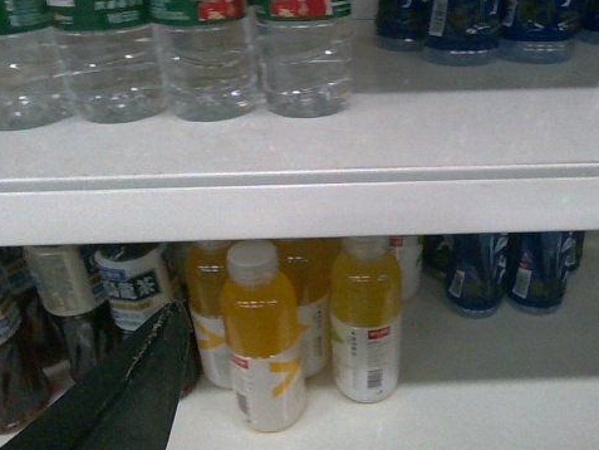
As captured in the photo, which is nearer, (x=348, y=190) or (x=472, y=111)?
(x=348, y=190)

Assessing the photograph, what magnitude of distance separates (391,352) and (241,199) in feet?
0.866

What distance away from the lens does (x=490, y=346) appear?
1.814ft

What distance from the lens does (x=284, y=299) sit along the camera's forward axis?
1.372 ft

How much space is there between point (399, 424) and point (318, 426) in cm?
7.8

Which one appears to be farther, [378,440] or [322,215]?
[378,440]

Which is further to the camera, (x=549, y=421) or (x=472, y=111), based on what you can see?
(x=549, y=421)

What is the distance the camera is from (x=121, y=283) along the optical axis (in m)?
0.438

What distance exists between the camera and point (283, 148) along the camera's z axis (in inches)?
11.80

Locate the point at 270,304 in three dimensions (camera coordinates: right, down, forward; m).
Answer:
(-0.023, 0.064, 0.413)

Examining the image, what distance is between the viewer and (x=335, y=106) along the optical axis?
34.3 cm

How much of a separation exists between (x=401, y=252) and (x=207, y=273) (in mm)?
229

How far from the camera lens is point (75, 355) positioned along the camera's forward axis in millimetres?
517

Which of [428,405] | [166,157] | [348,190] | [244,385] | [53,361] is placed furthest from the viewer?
[53,361]

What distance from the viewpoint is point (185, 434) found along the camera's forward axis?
0.488 metres

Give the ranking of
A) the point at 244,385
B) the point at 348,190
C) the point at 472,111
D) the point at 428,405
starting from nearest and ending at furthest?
the point at 348,190
the point at 472,111
the point at 244,385
the point at 428,405

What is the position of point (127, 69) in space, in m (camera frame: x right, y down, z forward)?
(-0.112, -0.102, 0.337)

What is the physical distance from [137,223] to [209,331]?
229 millimetres

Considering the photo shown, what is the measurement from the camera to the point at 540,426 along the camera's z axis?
0.464 m

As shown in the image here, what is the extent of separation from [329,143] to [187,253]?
0.718ft

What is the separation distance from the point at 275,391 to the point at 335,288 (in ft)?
0.340

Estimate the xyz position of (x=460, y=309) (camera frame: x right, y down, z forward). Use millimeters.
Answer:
(191, 101, 590)

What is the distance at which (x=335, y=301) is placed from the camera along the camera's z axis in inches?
17.85
